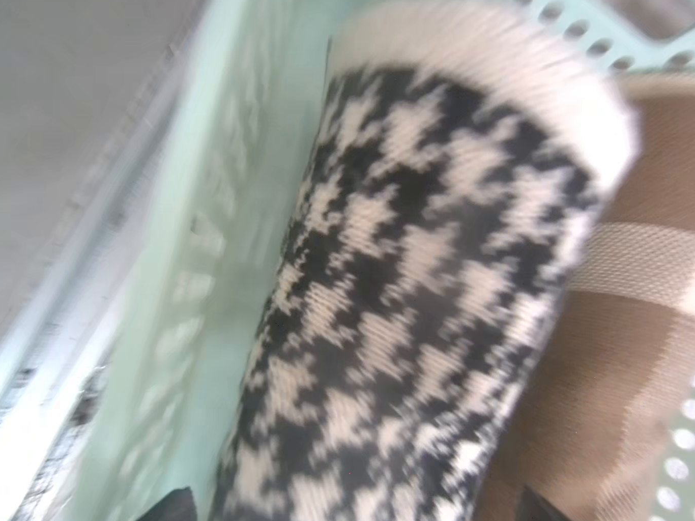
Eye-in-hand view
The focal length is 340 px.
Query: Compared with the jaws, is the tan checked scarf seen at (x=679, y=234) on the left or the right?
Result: right
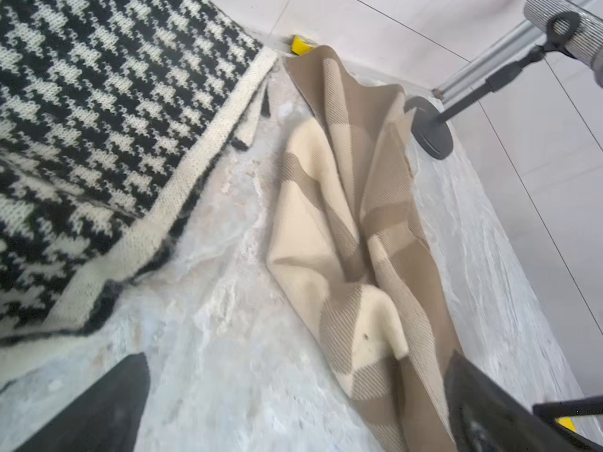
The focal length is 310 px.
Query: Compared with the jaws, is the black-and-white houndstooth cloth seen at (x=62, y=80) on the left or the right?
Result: left
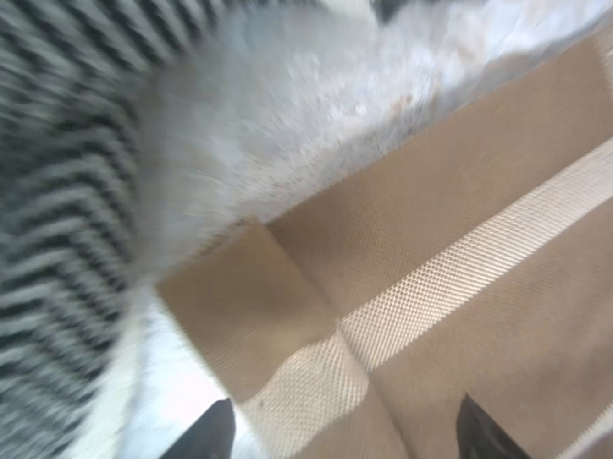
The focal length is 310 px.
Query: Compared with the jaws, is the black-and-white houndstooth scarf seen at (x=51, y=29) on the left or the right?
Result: left
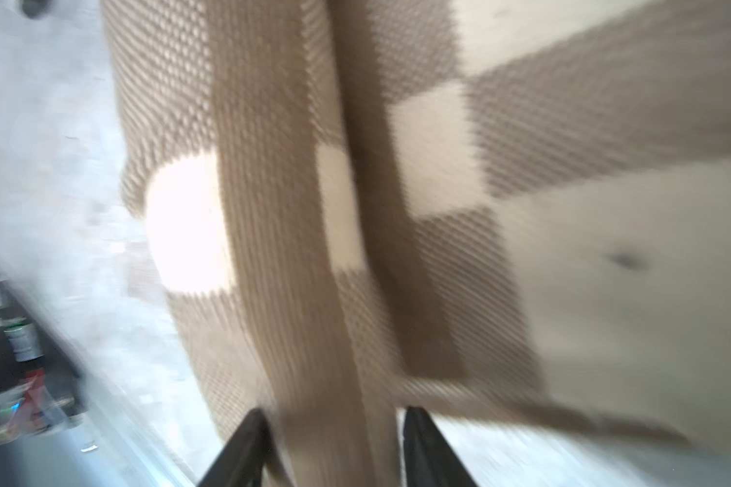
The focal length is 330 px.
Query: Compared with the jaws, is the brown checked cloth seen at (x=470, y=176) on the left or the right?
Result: right
